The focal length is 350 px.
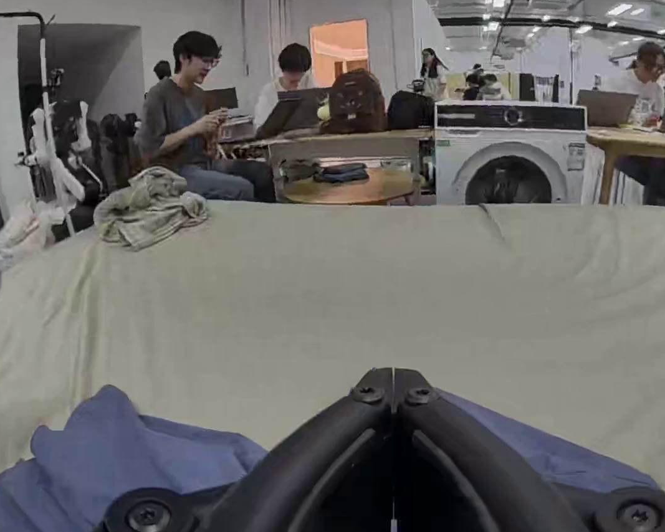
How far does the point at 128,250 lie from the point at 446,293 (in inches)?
29.89

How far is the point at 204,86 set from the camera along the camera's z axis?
4962 millimetres

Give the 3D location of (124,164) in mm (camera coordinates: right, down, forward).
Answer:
(-2827, -1241, 4149)

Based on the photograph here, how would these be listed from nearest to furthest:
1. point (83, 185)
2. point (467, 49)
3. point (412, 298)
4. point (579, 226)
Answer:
point (412, 298)
point (579, 226)
point (83, 185)
point (467, 49)

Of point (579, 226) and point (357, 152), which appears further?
point (357, 152)

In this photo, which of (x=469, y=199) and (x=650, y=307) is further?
(x=469, y=199)

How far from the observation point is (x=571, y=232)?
65.2 centimetres

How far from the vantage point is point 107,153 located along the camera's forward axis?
13.380ft

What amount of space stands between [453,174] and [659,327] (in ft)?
3.369

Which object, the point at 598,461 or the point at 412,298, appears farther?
the point at 412,298

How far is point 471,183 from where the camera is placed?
4.138ft

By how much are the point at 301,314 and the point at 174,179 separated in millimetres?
811

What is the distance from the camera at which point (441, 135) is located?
3.950 ft

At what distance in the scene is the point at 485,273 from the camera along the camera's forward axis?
558 millimetres

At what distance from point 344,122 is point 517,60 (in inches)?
271.19

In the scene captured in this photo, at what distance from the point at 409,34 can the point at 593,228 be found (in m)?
5.854

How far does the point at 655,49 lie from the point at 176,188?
101.70 inches

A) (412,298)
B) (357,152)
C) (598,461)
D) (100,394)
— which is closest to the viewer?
(598,461)

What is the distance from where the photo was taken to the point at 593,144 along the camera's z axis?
995mm

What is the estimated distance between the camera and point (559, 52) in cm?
537.7

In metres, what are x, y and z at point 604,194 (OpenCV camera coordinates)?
(1.055, -0.256, 1.082)

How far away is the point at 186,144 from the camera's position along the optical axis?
64.32 inches

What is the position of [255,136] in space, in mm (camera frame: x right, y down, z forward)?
(-361, -571, 1516)
